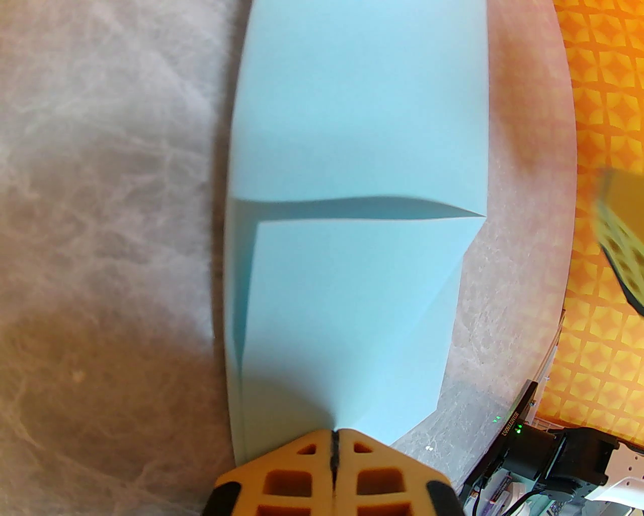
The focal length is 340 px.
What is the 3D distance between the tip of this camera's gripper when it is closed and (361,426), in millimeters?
21

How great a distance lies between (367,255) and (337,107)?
0.04 metres

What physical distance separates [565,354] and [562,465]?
34.8cm

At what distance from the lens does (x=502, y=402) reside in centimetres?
25.8

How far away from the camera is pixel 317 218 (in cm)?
7.1

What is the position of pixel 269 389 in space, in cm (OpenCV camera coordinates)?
(-1.2, 2.7, 7.2)

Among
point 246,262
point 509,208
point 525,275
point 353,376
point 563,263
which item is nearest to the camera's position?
point 246,262

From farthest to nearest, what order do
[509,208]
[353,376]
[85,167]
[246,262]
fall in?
[509,208] > [353,376] > [246,262] > [85,167]

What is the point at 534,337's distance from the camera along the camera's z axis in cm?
29.0

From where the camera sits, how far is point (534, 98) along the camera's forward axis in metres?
0.17

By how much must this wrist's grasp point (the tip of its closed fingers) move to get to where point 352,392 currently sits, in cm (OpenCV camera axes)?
(1.4, -1.1, 0.1)

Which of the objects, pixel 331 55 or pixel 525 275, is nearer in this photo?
pixel 331 55

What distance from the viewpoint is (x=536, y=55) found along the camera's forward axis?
6.94 inches

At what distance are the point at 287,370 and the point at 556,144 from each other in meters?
0.30

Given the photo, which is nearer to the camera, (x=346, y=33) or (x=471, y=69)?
(x=346, y=33)

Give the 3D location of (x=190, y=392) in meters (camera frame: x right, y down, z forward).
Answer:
(-0.026, 0.024, 0.061)

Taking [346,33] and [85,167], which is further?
[346,33]

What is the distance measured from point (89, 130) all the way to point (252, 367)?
5.6cm

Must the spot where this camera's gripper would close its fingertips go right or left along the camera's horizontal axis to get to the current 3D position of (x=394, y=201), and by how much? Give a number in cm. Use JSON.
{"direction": "right", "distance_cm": 2.4}

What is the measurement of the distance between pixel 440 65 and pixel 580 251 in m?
0.54

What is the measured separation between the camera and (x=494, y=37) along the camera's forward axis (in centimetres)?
12.1

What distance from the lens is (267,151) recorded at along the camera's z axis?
60mm

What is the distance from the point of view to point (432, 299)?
11.2 cm

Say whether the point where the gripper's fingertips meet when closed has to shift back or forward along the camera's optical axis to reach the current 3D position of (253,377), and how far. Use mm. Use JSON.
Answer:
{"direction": "back", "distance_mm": 23}

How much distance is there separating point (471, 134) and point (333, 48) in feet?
0.24

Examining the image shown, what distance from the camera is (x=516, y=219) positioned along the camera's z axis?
0.17 metres

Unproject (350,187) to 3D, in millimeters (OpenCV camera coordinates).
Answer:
(6, -18, 75)
